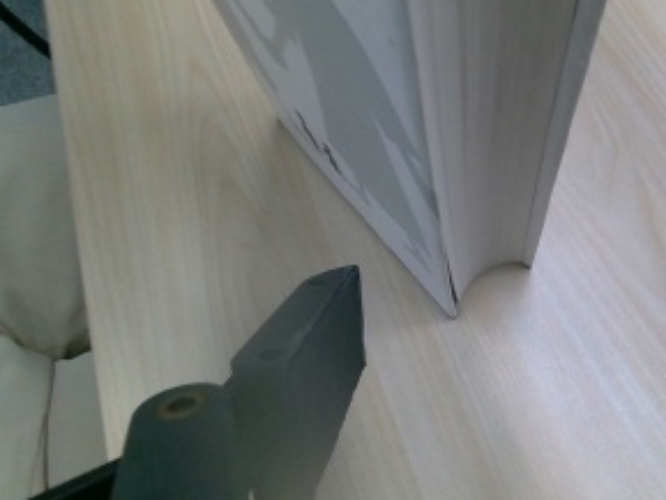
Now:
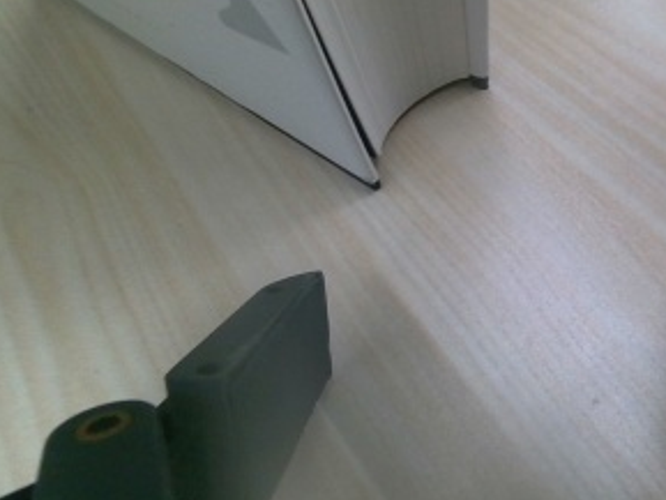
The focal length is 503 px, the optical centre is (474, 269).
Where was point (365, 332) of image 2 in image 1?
[431, 401]
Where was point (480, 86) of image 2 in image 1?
[526, 268]
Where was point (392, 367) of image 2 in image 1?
[442, 424]
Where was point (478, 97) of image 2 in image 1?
[523, 274]
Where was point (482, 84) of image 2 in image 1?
[527, 267]
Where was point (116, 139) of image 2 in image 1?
[312, 247]
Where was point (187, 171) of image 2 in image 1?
hidden
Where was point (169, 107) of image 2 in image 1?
[344, 232]
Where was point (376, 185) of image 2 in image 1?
[453, 317]
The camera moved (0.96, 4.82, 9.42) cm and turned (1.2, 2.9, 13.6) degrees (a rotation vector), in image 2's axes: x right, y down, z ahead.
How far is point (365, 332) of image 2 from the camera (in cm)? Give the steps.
In image 1: (431, 401)
Lens distortion: small
Corrected for the turn = (431, 401) rotated by (-1.2, -2.9, -13.6) degrees = (439, 422)
Shift in y = 422 - 332 = 90 px
Pixels from centre = 422 - 269 = 153 px
Depth = (focal length × move down - pixels from centre × move ahead) / shift = (503 × 4.82 - 153 × 9.42) / 90 = (2424.46 - 1441.26) / 90 = 983.2 / 90 = 10.9 cm
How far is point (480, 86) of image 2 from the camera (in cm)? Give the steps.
In image 1: (526, 268)
Lens distortion: small
Corrected for the turn = (526, 268) rotated by (-1.2, -2.9, -13.6) degrees = (500, 269)
Shift in y = 269 - 86 = 183 px
Pixels from centre = 269 - 269 = 0 px
Depth = (focal length × move down - pixels from centre × move ahead) / shift = (503 × 4.82 - 0 × 9.42) / 183 = (2424.46 - 0) / 183 = 2424.46 / 183 = 13.2 cm
